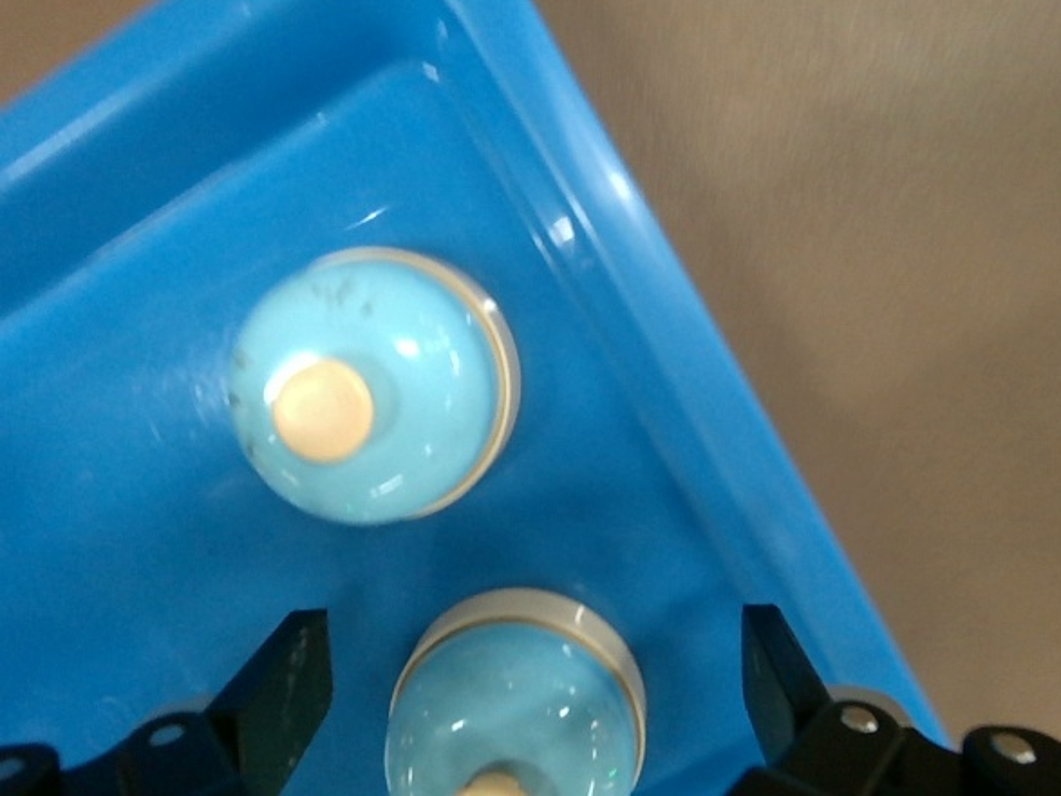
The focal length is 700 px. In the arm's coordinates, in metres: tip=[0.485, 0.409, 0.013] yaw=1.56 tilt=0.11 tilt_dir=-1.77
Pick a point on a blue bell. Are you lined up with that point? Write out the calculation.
Blue bell: pixel (517, 697)
Spot straight below the gripper: (536, 619)
Gap right in the image ≈ -0.002 m
Gap up in the image ≈ -0.010 m
Image right, in the arm's axes = (cos(yaw), sin(yaw)) = (cos(1.56), sin(1.56)) = (0.011, 1.000)
Image up, in the arm's axes = (-sin(yaw), cos(yaw)) = (-1.000, 0.011)
Move = gap right × image right + gap up × image up = -0.002 × (0.011, 1.000) + (-0.010) × (-1.000, 0.011) = (0.010, -0.002) m
Goal = tip + move = (0.485, 0.409) + (0.010, -0.002) = (0.495, 0.407) m
Length of the move = √(0.010² + (-0.002)²) = 0.010 m
Lined up (within 0.02 m)? 0.010 < 0.02, so yes
